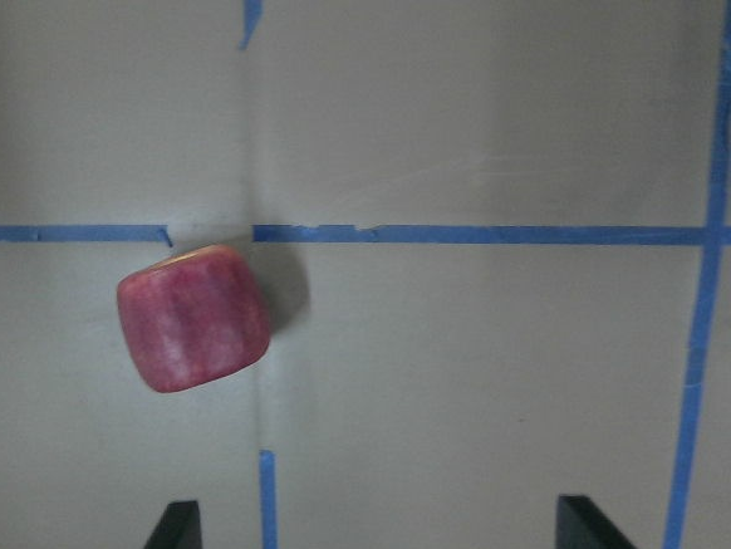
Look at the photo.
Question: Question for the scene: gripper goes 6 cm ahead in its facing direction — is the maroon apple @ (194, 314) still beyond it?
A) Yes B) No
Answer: A)

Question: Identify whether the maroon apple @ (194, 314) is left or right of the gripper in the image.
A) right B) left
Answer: B)

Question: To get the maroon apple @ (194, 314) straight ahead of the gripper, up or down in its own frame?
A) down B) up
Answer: B)

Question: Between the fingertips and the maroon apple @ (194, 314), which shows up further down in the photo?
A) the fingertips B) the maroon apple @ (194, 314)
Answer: A)

